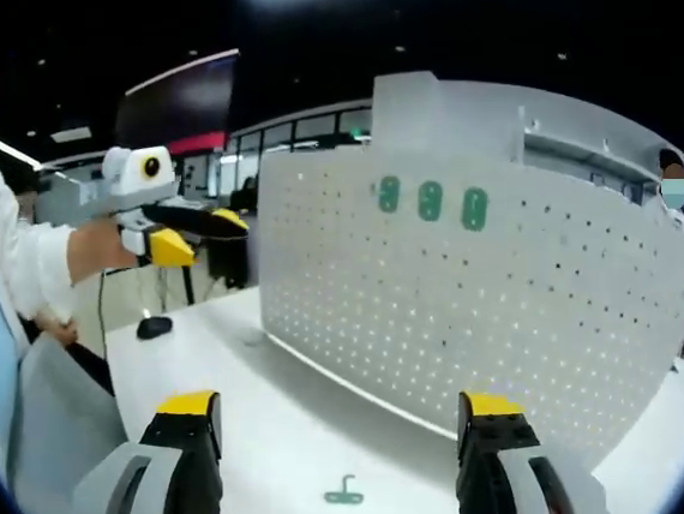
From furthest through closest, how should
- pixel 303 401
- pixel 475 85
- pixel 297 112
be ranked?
pixel 297 112, pixel 475 85, pixel 303 401

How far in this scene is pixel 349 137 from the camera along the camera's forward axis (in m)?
3.65

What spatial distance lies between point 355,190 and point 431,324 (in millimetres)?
196

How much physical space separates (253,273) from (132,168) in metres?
2.49

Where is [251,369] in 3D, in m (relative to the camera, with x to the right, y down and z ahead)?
(-0.167, 0.203, 0.413)

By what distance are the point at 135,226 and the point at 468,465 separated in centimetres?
28.5

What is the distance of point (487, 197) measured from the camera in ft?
0.74

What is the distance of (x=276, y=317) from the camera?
48.8cm

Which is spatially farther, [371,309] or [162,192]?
[371,309]

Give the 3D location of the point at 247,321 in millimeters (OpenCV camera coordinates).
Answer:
(-228, 153, 572)

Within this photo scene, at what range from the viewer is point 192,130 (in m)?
0.60

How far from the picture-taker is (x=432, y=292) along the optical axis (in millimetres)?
283

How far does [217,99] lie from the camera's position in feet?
1.89

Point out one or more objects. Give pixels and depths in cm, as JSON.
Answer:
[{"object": "hook", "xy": [342, 494], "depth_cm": 19.5}, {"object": "table", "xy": [287, 436], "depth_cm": 28.3}]

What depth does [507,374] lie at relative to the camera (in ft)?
0.76

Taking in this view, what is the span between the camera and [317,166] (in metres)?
0.36

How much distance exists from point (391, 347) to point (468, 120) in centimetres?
276.3

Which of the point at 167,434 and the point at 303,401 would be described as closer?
the point at 167,434
